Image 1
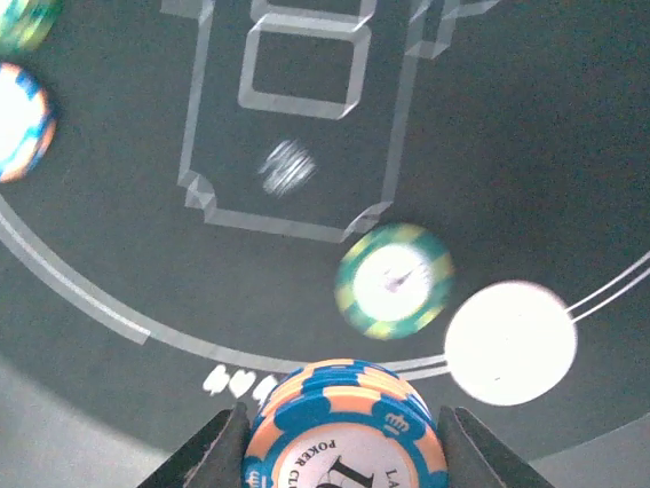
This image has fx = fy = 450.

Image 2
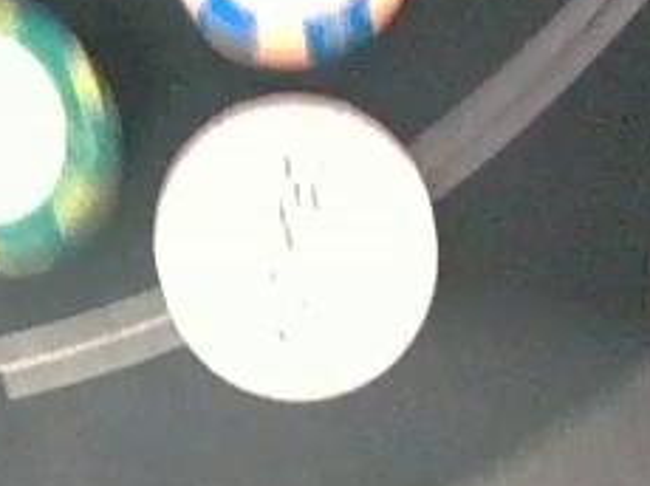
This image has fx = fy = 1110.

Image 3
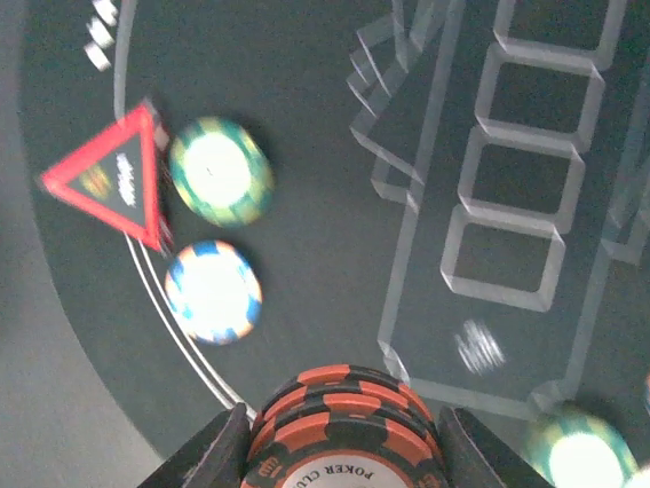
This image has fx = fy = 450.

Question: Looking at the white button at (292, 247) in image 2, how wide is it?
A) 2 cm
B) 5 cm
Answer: B) 5 cm

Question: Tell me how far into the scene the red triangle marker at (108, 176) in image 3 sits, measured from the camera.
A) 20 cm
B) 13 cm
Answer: A) 20 cm

